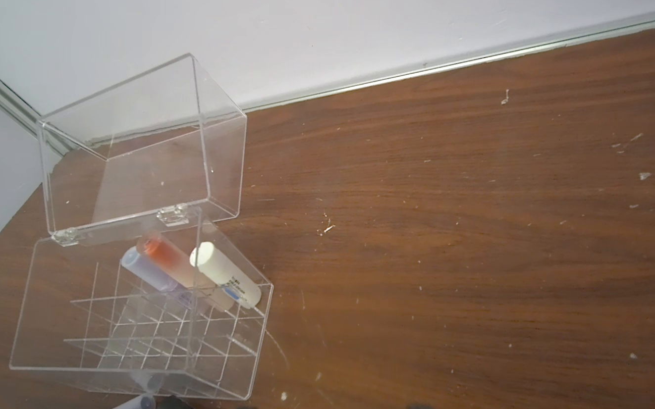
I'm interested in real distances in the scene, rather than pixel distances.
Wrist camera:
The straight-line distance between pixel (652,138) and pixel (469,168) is 12.1 centimeters.
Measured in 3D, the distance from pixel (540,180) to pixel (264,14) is 34.9 centimeters.
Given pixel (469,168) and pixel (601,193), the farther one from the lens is pixel (469,168).
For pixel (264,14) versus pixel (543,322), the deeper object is pixel (264,14).
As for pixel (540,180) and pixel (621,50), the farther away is pixel (621,50).
